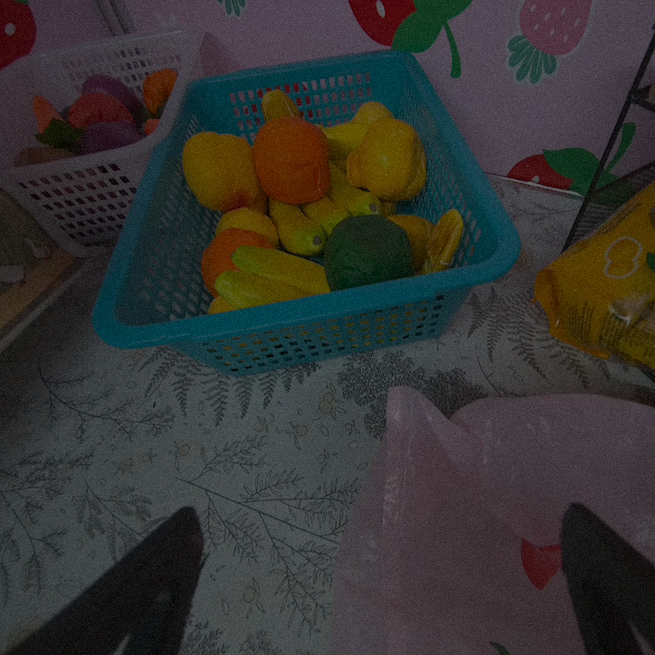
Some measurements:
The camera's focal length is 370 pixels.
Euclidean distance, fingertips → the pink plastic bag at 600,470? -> approx. 13.5 cm
